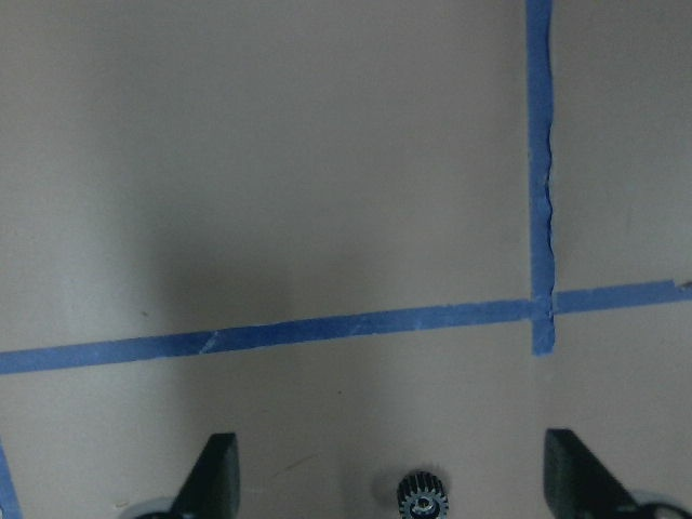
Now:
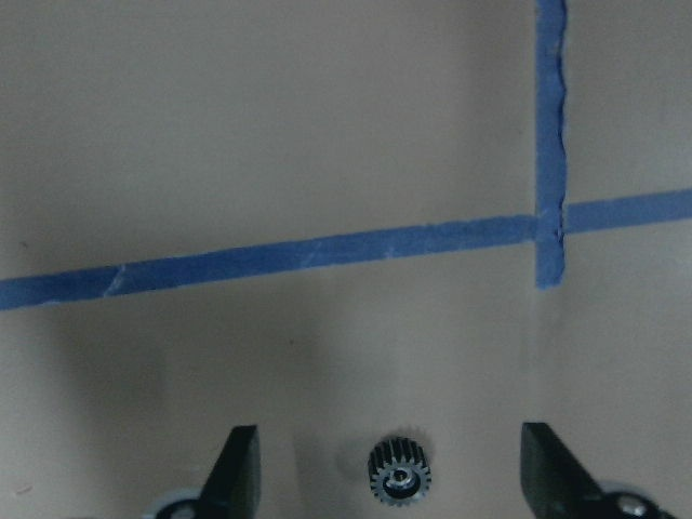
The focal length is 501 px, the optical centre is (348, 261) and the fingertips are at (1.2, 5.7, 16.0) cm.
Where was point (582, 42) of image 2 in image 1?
[564, 176]
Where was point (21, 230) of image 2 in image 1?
[142, 303]
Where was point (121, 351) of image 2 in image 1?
[209, 396]
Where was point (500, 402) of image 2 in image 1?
[505, 446]
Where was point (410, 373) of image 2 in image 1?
[432, 420]
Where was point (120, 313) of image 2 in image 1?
[211, 366]
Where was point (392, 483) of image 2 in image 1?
[417, 509]
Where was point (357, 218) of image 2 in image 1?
[393, 299]
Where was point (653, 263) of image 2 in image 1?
[626, 338]
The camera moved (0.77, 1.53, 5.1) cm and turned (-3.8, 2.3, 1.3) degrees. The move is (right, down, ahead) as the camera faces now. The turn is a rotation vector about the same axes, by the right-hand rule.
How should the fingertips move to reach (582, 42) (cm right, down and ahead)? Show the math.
Same point in image 1: (564, 176)
Lens distortion: small
With the camera's turn undone = (564, 176) rotated by (3.8, -2.3, -1.3) degrees = (541, 138)
Parallax in y = 138 - 42 = 96 px
Pixels from centre = 138 - 261 = -123 px
Depth = (focal length * move down - pixels from centre * move ahead) / parallax = (501 * 1.53 - (-123) * 5.1) / 96 = (766.53 - (-627.3)) / 96 = 1393.83 / 96 = 14.5 cm
Right of the camera = (x - centre x) * depth / focal length = (582 - 348) * 14.5 / 501 = 6.8 cm
Down from the camera = (y - centre y) * depth / focal length = (42 - 261) * 14.5 / 501 = -6.3 cm
From the fingertips = (right, down, depth) - fingertips = (6.8, -6.3, 14.5) - (1.2, 5.7, 16.0) = (5.6, -12.0, -1.5) cm
If I closed now, would that point be between the fingertips? no
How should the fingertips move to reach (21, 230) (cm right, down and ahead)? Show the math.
Same point in image 1: (142, 303)
Lens distortion: small
With the camera's turn undone = (142, 303) rotated by (3.8, -2.3, -1.3) degrees = (120, 275)
Parallax in x = 120 - 21 = 99 px
Pixels from centre = 120 - 348 = -228 px
Depth = (focal length * move right - pixels from centre * move ahead) / parallax = (501 * 0.77 - (-228) * 5.1) / 99 = (385.77 - (-1162.8)) / 99 = 1548.57 / 99 = 15.6 cm
Right of the camera = (x - centre x) * depth / focal length = (21 - 348) * 15.6 / 501 = -10.2 cm
Down from the camera = (y - centre y) * depth / focal length = (230 - 261) * 15.6 / 501 = -1.0 cm
From the fingertips = (right, down, depth) - fingertips = (-10.2, -1.0, 15.6) - (1.2, 5.7, 16.0) = (-11.4, -6.7, -0.4) cm
If I closed now, would that point be between the fingertips? no
